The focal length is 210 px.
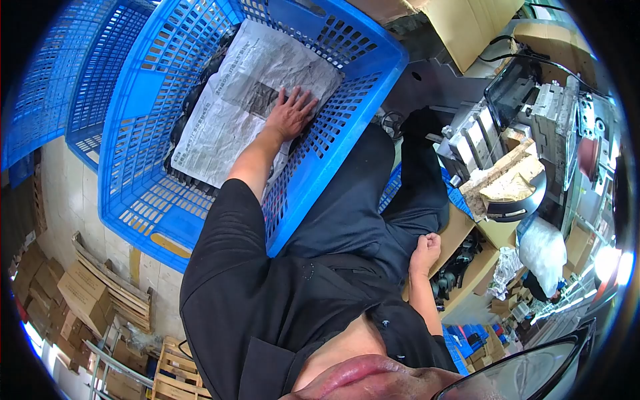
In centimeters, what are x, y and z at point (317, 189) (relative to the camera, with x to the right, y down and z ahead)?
(0.3, -2.3, 36.1)

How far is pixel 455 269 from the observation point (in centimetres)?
71.4

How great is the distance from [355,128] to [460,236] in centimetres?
48.9

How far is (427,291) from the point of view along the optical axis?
0.432 metres

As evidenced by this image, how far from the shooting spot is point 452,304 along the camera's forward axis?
2.373 feet

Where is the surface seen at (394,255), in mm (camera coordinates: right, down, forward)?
(199, 133, 478)

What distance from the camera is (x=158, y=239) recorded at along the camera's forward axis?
3.378 ft

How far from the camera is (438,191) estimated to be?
1.685 ft

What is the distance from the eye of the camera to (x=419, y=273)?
0.459 meters

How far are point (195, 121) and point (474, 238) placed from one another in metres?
1.085

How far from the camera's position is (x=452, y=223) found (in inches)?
21.72

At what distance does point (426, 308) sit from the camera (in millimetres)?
400

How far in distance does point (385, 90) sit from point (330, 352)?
381mm

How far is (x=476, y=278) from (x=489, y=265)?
86 mm

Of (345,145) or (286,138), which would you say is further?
(286,138)

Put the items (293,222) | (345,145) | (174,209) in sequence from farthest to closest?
(174,209)
(293,222)
(345,145)

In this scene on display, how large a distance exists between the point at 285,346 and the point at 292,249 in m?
0.256

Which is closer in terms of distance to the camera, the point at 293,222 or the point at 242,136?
the point at 293,222

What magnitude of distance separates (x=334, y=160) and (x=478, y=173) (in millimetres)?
235

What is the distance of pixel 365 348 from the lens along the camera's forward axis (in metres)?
0.195

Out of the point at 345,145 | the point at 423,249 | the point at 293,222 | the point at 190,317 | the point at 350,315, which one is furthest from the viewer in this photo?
the point at 423,249

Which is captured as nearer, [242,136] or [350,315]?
[350,315]

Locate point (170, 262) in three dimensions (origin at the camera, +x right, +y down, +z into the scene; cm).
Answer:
(-34.9, 14.5, 38.8)
